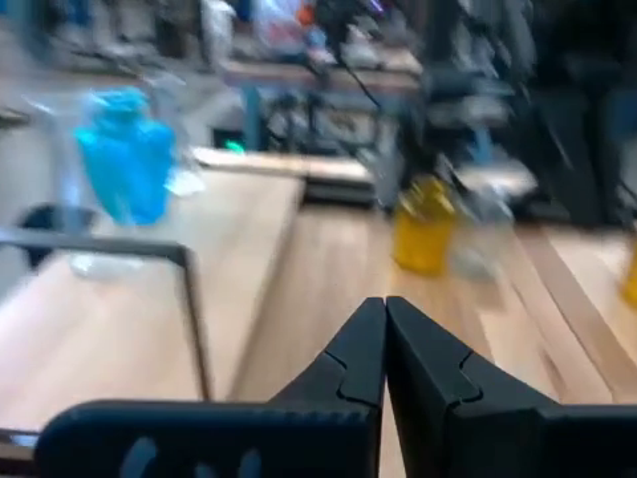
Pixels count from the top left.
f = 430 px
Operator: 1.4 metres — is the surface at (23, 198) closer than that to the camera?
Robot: No.
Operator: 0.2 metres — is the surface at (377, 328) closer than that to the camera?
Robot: Yes.
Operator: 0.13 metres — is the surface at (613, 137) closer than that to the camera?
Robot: No.
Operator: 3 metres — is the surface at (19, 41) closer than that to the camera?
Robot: No.
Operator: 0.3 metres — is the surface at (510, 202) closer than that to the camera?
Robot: No.
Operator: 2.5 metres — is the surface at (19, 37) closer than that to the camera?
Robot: No.
